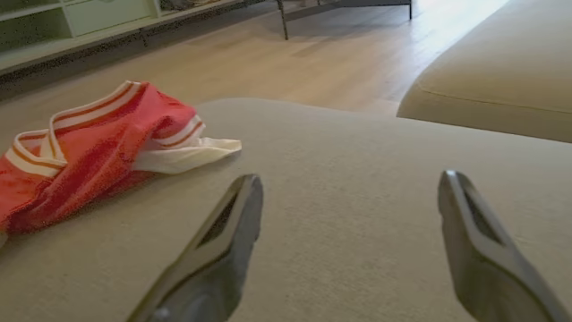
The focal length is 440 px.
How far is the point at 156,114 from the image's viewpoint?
1.406 ft

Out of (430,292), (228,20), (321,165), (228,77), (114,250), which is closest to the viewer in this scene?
(430,292)

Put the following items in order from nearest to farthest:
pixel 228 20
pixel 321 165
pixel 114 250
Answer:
pixel 114 250, pixel 321 165, pixel 228 20

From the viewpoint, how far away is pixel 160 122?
16.29 inches

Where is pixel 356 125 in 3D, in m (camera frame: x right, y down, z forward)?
(0.077, -0.038, 0.473)

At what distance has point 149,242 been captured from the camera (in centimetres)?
34.2

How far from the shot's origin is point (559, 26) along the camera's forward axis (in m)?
0.736

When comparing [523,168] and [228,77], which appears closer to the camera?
[523,168]

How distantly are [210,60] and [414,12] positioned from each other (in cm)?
122.9

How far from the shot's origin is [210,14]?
3.128 m

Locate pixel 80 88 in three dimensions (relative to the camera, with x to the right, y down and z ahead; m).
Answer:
(-0.886, -0.318, 2.035)

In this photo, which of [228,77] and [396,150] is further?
[228,77]

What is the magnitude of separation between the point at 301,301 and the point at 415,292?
66 millimetres

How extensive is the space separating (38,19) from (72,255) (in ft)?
7.045

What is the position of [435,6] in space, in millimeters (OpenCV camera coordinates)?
(908, -943, 2586)

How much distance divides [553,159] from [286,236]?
0.235 m

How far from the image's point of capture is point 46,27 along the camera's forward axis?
7.055ft

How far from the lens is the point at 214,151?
423 millimetres

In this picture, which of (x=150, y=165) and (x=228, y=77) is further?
(x=228, y=77)

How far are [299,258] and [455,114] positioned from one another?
0.410 meters

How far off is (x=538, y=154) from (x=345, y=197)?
17.8cm

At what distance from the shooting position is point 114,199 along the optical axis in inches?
15.91

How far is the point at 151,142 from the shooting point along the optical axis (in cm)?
41.5
